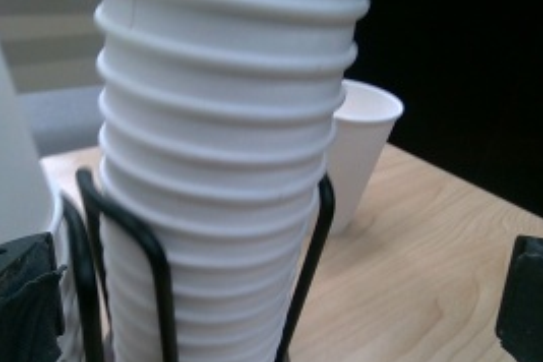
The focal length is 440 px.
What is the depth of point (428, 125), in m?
1.11
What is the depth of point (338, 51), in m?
0.13
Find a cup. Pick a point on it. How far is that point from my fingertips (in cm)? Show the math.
Where the fingertips would meet: at (271, 271), depth ~ 11.4 cm
Cup: at (358, 157), depth ~ 32.1 cm
Forward = object depth - fingertip depth = 32.1 - 11.4 = 20.7 cm
Right of the fingertips ~ 8.2 cm
Down from the fingertips ~ -6.9 cm
Distance = sqrt(forward**2 + right**2 + down**2) = sqrt(20.7**2 + 8.2**2 + (-6.9)**2) = 23.3 cm
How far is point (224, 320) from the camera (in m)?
0.17
